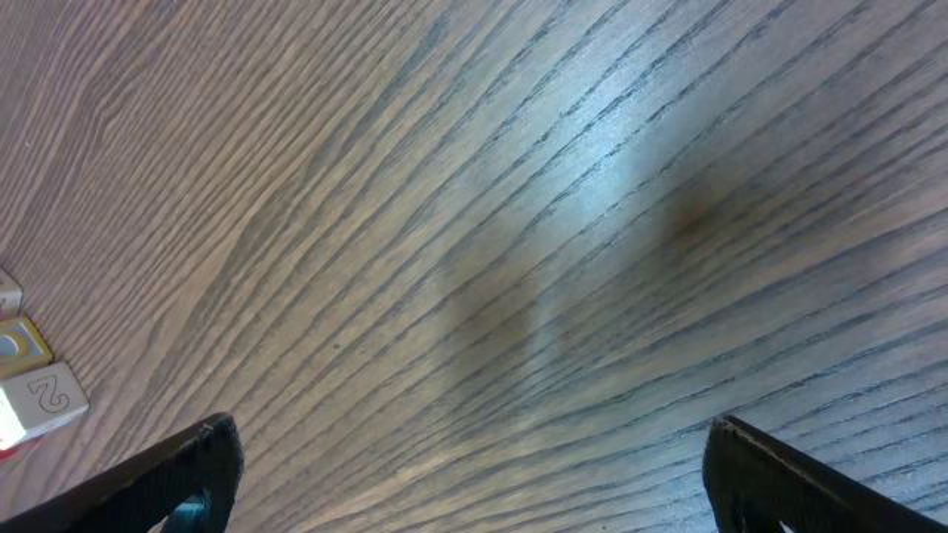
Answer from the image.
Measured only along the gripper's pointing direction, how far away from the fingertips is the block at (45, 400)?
124 mm
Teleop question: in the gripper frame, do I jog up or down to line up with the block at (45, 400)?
Down
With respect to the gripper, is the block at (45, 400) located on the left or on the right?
Left
